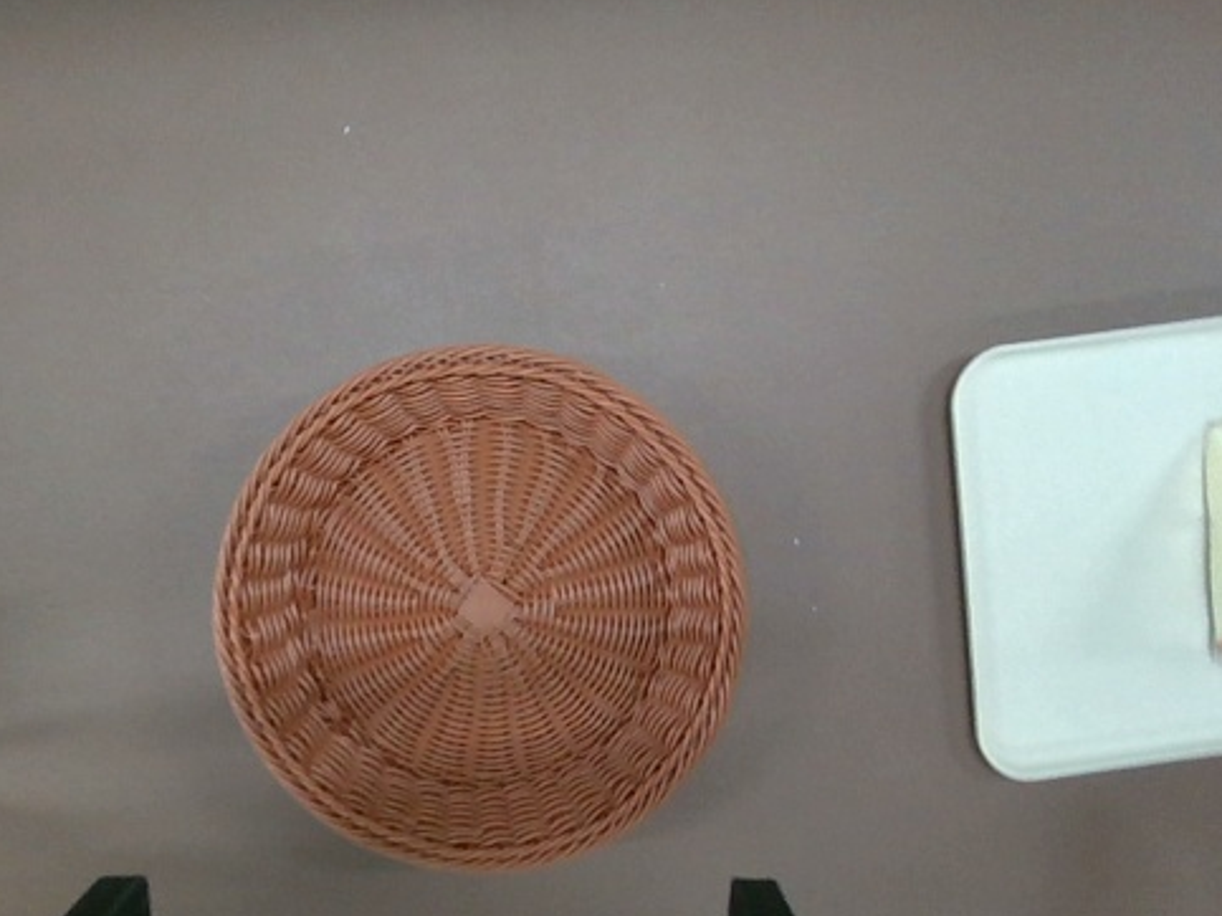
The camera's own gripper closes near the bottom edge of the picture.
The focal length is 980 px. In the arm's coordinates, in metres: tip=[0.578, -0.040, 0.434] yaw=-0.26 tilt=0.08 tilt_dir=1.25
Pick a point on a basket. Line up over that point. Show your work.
Basket: pixel (479, 606)
Where the gripper would land: (492, 607)
Offset right in the picture ≈ -0.009 m
Offset up in the picture ≈ 0.001 m
Picture right, in the arm's axes = (cos(yaw), sin(yaw)) = (cos(-0.26), sin(-0.26)) = (0.966, -0.257)
Picture up, in the arm's axes = (-sin(yaw), cos(yaw)) = (0.257, 0.966)
Move = offset right * picture right + offset up * picture up = -0.009 * (0.966, -0.257) + 0.001 * (0.257, 0.966) = (-0.008, 0.003) m
New position = tip + move = (0.578, -0.040) + (-0.008, 0.003) = (0.570, -0.037) m
Distance to move = sqrt((-0.008)^2 + 0.003^2) = 0.009 m
Lined up before moving (within 0.02 m)? 0.009 < 0.02, so yes
